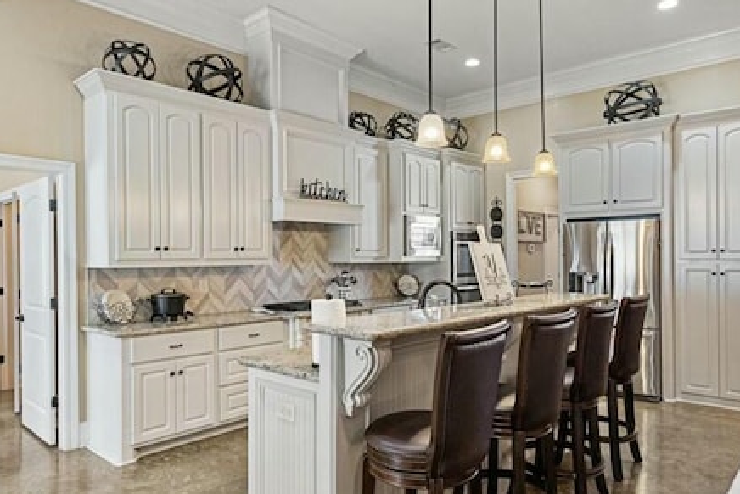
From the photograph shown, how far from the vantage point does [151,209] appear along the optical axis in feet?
13.3

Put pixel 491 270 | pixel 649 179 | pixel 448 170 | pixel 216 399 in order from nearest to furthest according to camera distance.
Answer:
pixel 491 270 → pixel 216 399 → pixel 649 179 → pixel 448 170

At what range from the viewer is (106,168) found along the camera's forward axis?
3.85 metres

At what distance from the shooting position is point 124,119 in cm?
390

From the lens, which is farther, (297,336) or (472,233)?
(472,233)

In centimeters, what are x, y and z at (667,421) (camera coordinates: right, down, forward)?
(241, 141, 434)

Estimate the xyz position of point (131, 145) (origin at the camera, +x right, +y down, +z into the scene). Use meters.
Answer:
(-1.66, -0.71, 3.94)

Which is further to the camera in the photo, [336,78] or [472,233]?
[472,233]

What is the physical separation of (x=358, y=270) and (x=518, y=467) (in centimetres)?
395

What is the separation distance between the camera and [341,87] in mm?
5324

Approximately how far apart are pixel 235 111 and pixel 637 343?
340cm

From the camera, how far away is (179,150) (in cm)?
417

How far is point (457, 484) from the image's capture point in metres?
1.92

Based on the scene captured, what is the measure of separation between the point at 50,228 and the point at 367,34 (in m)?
3.08

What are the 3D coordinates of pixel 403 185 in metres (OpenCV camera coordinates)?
(0.36, -0.66, 5.96)

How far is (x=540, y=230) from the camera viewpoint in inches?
304

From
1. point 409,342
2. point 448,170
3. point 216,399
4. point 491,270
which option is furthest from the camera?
point 448,170

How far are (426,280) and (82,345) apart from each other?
381 cm

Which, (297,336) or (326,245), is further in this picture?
(326,245)

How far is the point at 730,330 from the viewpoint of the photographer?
4.68 meters

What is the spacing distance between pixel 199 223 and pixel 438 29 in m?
2.71

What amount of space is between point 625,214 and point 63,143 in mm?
4807

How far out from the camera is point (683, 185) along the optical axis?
4.95 meters
